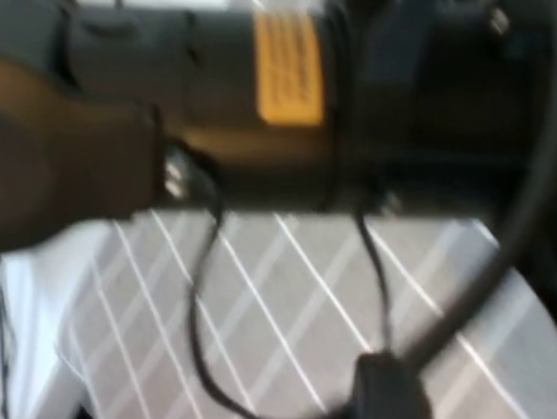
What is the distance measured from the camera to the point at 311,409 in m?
0.44

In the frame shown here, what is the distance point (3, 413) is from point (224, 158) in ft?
1.91

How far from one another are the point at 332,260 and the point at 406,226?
0.168 ft

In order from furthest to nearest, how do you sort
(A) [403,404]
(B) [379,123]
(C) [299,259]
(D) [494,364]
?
(C) [299,259] → (D) [494,364] → (B) [379,123] → (A) [403,404]

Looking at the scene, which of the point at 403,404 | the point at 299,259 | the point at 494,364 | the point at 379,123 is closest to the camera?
the point at 403,404

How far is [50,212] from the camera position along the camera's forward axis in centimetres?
22.5

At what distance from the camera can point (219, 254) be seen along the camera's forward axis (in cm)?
53.5

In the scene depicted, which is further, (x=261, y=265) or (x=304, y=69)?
(x=261, y=265)

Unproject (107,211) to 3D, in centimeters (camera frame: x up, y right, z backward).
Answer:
(0.0, -4.4, -23.1)

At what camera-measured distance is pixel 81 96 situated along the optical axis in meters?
0.22

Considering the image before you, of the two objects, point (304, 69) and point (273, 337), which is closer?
point (304, 69)

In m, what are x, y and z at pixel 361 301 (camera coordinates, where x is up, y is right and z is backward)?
(-0.042, 0.038, -0.428)

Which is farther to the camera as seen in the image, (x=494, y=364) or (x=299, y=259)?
(x=299, y=259)

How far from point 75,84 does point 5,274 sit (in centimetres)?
63.8

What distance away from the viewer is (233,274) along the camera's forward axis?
1.701 feet

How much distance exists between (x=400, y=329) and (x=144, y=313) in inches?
9.18

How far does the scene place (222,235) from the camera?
0.54 m

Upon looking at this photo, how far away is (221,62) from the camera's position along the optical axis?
22.6cm

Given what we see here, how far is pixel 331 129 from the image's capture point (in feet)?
0.75

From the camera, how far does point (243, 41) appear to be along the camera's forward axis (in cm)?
22.9

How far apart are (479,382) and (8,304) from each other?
536mm

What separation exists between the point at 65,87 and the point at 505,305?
0.21 metres

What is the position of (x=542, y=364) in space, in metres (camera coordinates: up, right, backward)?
(-0.055, 0.094, -0.343)
